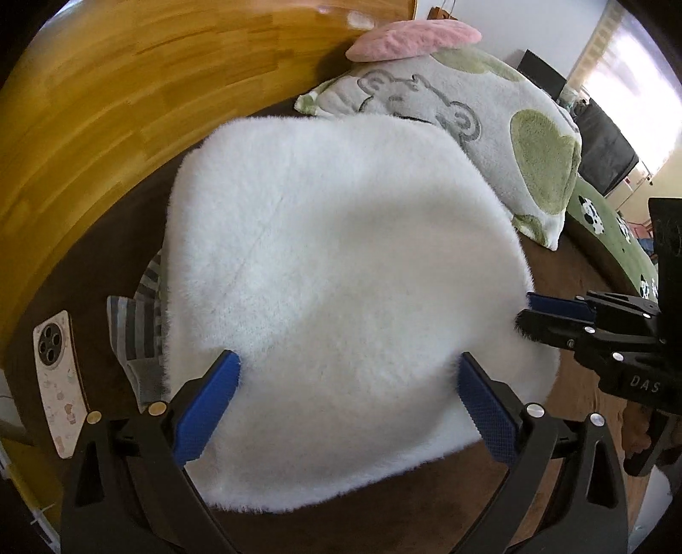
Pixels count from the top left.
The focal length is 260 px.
**Question:** How far is the point at (398, 294) from where the picture was taken in inches? Round it. Tell me briefly.
**Answer:** It's 6in away.

**Question:** Less than 2in from the camera: is that where the point at (431, 433) is? True or false?
**Answer:** false

**Question:** How far back from the lens is the point at (259, 340) in inches? Round it. Tell me briefly.
**Answer:** I'd say 5in.

**Question:** Is the separation between the point at (345, 337) and the camera under 3.4in? True or false?
**Answer:** false

**Question:** Could you estimate how far the point at (226, 470) is from the camera in inches? Round it. Tell me briefly.
**Answer:** Looks like 4in.

**Question:** Based on this photo, what's the distance between the point at (226, 470) and the point at (345, 337) in inches? Round it. Tell me briefly.
**Answer:** Roughly 4in in a straight line.

**Question:** Determine whether the point at (399, 226) is positioned at a distance of less than 4in from the camera. True or false?
**Answer:** false

